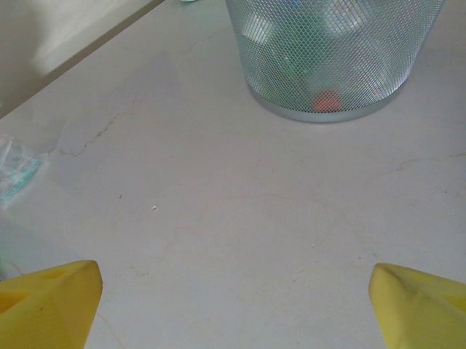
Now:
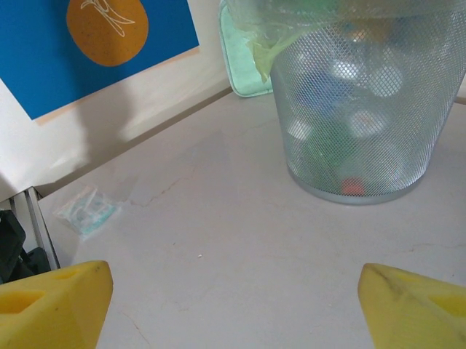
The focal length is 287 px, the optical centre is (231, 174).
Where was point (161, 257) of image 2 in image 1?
[106, 215]
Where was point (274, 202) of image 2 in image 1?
[235, 130]
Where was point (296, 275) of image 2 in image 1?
[269, 216]
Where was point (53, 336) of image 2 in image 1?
on the gripper
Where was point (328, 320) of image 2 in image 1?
[309, 263]
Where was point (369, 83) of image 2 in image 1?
out of view
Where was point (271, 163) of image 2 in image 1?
[227, 82]
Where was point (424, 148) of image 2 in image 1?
[415, 41]
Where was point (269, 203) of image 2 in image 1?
[229, 132]
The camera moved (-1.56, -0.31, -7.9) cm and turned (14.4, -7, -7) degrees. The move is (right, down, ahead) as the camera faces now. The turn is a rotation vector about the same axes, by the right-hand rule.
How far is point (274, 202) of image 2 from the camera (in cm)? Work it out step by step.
Same point in image 1: (235, 130)
Lens distortion: small
Without the rotation = (235, 130) rotated by (-14.4, 7, 7) degrees = (271, 205)
Parallax in x = 271 - 274 = -3 px, too small to triangulate
Depth by eye: about 43.6 cm
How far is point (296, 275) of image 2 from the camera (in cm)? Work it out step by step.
Same point in image 1: (269, 216)
Lens distortion: small
Without the rotation = (269, 216) rotated by (-14.4, 7, 7) degrees = (299, 303)
Parallax in y = 303 - 275 = 28 px
Pixels from centre = 303 - 174 = 129 px
Depth = (focal length * move down - pixels from centre * move ahead) / parallax = (287 * (-0.31) - 129 * (-7.9)) / 28 = (-88.97 - (-1019.1)) / 28 = 930.13 / 28 = 33.2 cm
